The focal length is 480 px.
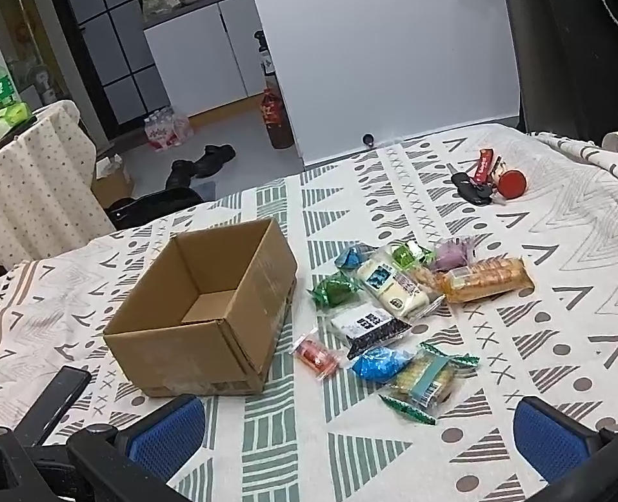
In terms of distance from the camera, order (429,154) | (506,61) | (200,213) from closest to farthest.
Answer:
(429,154), (200,213), (506,61)

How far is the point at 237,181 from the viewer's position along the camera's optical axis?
211.0cm

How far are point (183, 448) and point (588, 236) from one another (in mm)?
536

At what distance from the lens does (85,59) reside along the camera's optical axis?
312.6cm

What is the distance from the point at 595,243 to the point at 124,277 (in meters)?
0.731

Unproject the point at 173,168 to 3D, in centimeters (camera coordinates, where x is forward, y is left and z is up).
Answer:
(222.8, 65.3, 40.0)

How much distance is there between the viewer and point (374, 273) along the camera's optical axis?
555 millimetres

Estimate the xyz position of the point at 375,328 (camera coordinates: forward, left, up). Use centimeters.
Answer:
(46.9, -6.5, -7.6)

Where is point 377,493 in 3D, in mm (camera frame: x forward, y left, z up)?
(350, -52, -195)

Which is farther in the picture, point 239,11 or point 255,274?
point 239,11

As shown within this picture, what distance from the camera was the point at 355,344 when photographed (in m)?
0.466

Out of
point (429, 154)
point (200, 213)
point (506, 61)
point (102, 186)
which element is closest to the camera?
point (429, 154)

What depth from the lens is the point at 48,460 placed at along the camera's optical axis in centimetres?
7.8

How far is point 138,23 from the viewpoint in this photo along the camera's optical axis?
3.025 metres

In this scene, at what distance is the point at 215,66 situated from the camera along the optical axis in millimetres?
2787

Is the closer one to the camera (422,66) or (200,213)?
(200,213)

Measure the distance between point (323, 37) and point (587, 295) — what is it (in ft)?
4.715

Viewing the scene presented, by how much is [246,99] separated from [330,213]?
239.3 centimetres

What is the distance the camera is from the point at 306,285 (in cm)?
61.4

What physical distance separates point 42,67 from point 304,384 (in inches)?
135.99

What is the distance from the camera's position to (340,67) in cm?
166.7

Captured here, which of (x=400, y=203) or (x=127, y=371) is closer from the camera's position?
(x=127, y=371)

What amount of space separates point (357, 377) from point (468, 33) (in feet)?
5.129
